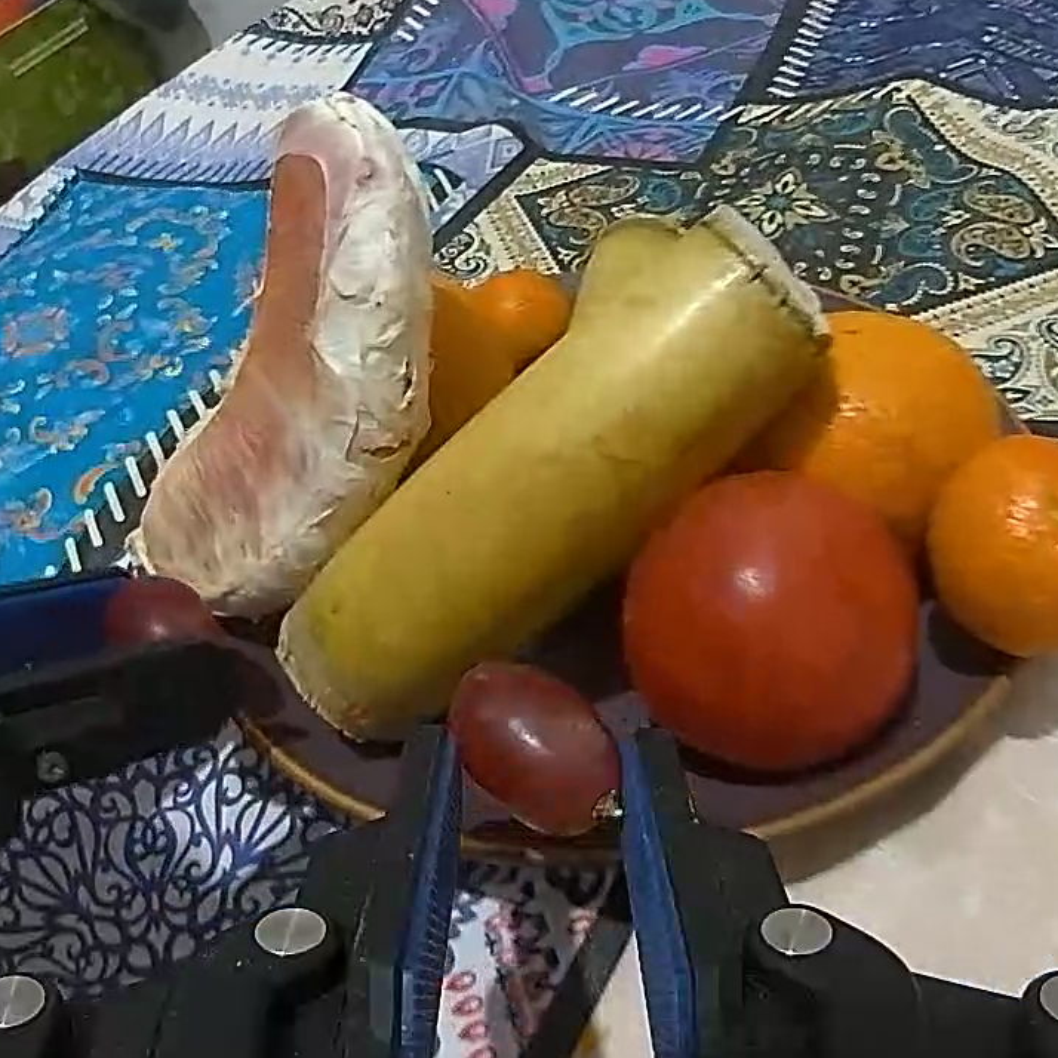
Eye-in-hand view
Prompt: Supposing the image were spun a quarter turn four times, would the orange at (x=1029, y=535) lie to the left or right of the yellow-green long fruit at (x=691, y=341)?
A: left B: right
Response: B

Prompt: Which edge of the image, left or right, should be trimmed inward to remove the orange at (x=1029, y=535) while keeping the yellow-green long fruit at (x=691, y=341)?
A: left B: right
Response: B

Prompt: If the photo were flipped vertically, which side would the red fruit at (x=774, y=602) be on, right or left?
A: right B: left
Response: A

